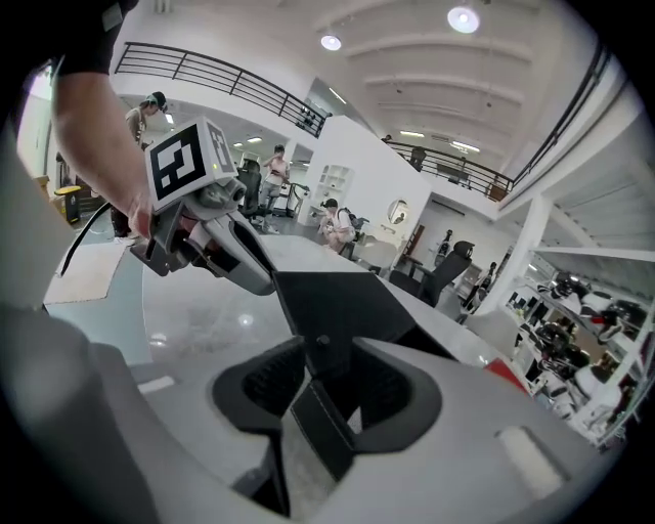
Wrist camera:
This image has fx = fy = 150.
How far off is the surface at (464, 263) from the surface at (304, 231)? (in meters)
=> It's about 3.33 m.
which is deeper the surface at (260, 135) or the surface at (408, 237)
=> The farther one is the surface at (260, 135).
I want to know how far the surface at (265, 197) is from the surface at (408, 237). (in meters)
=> approx 3.09 m
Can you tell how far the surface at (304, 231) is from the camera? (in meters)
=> I'd estimate 3.82 m.
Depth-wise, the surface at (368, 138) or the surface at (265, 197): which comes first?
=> Looks like the surface at (265, 197).
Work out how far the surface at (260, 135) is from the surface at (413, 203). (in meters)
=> Roughly 5.33 m.
